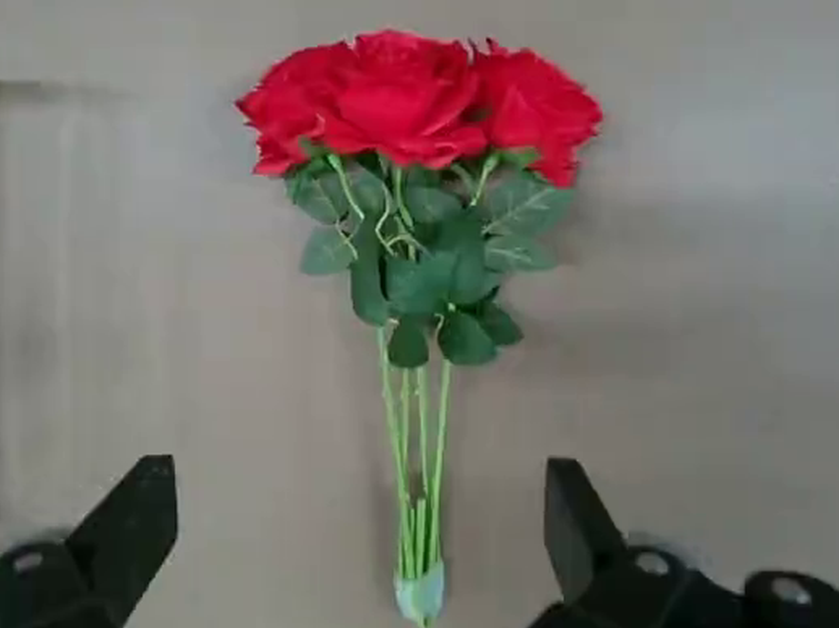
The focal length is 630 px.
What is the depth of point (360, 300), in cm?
39.7
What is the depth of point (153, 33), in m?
0.409
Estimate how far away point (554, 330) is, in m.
0.429
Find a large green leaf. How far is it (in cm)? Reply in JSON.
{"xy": [522, 204], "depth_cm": 37.9}
